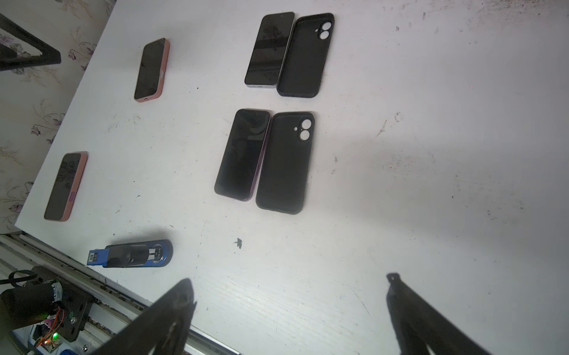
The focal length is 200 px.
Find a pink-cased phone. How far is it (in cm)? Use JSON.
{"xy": [153, 95], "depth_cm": 44.1}
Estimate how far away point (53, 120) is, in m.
0.58
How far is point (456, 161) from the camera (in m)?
0.25
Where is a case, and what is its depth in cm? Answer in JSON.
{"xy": [305, 58], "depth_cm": 34.9}
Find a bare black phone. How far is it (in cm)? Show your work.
Position in the image: (241, 158)
Edges: (230, 197), (256, 110)
Size in the image = √((256 − 230)² + (197 − 110)²) = 91 px
Actual size ≈ 14.6 cm
Depth = focal length × actual size / size in the image = 200 × 14.6 / 91 = 32.1 cm
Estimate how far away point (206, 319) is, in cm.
29.4
